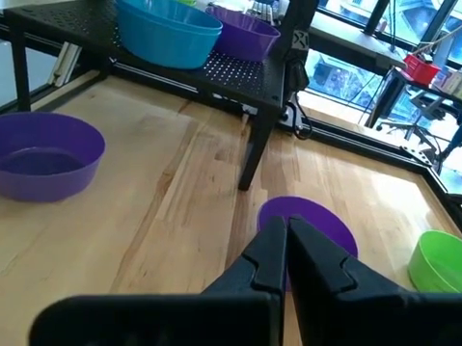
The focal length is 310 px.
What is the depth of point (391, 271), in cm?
40.7
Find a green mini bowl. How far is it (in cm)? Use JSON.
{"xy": [450, 269], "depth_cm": 43.6}
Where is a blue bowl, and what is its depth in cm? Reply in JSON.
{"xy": [172, 46], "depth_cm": 33.1}
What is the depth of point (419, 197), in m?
0.607
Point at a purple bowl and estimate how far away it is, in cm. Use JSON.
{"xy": [35, 150], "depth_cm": 36.2}
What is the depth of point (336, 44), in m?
1.037
